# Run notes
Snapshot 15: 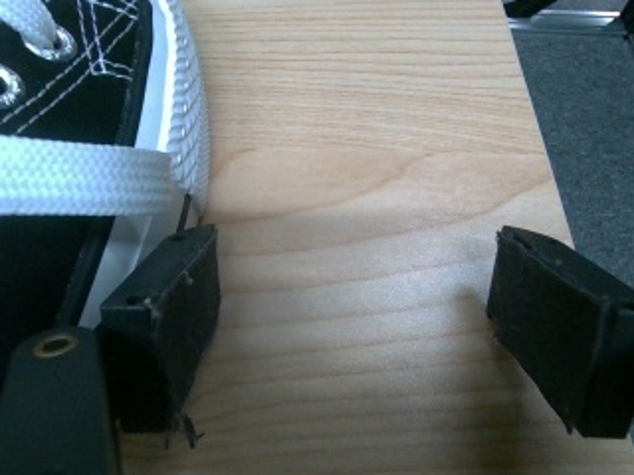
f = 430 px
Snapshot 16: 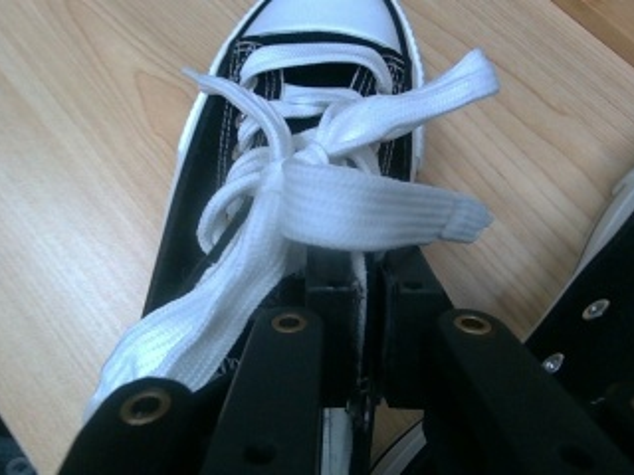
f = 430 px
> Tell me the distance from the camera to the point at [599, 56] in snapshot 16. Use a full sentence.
The depth of the point at [599, 56] in snapshot 16 is 7.8 inches.
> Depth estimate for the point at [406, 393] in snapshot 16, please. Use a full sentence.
The range from the camera to the point at [406, 393] in snapshot 16 is 3.2 inches.
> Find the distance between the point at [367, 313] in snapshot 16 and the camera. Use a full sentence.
The distance between the lens and the point at [367, 313] in snapshot 16 is 3.5 inches.
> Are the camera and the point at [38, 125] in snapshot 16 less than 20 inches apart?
yes
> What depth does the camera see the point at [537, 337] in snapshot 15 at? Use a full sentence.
Along the camera's viewing axis, the point at [537, 337] in snapshot 15 is 3.1 inches out.
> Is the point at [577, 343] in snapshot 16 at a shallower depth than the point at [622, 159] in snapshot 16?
yes
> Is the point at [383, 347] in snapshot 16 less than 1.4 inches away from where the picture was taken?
no
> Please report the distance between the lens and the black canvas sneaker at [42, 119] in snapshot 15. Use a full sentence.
From the lens, the black canvas sneaker at [42, 119] in snapshot 15 is about 3.2 inches away.
